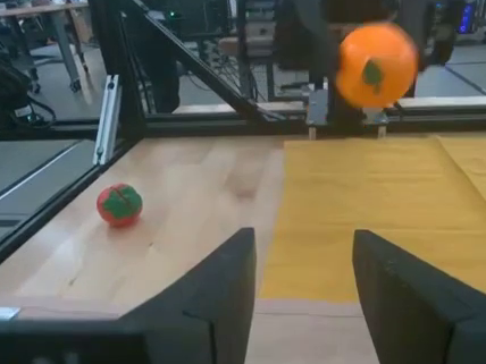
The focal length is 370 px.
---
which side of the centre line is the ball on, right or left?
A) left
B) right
A
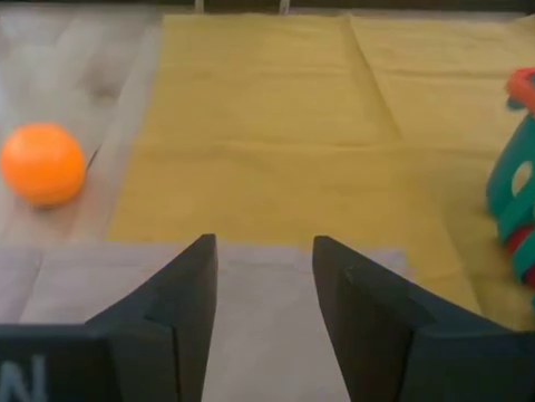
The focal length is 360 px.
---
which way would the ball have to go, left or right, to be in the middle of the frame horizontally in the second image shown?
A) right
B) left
A
